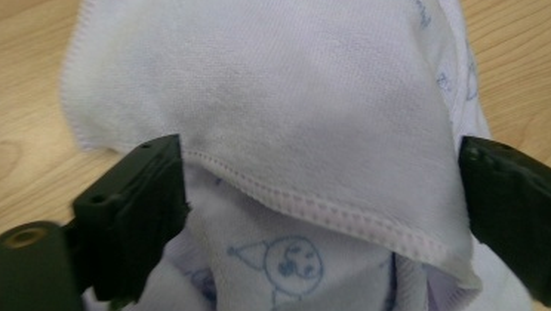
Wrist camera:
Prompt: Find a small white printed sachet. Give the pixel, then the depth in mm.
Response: I can't spot any small white printed sachet.

Prompt: The spot at pixel 197,168 to the spot at pixel 205,36, how far?
Response: Around 38 mm.

Prompt: Point to the cloth.
Response: 283,102

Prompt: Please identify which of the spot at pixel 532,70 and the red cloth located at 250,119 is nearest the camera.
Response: I'd need a view that shows the red cloth, and this one doesn't.

Prompt: Report the point-to-point distance between the spot at pixel 169,181 and the spot at pixel 334,304.
Response: roughly 59 mm

